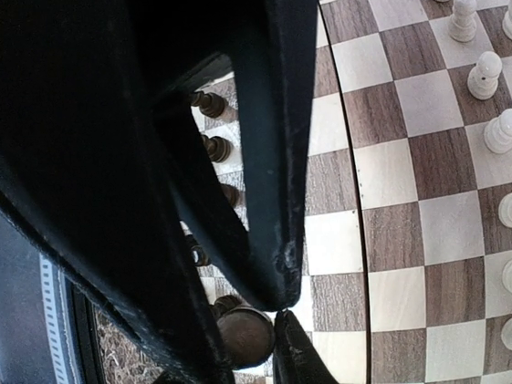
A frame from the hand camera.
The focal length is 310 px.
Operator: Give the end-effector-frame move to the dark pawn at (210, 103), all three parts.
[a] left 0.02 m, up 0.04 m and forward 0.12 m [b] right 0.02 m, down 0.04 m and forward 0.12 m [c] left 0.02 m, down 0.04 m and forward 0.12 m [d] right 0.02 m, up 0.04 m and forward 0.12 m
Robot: a
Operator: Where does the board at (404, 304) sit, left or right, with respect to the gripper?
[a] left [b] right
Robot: b
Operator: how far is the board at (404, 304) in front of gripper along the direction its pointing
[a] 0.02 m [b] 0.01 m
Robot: a
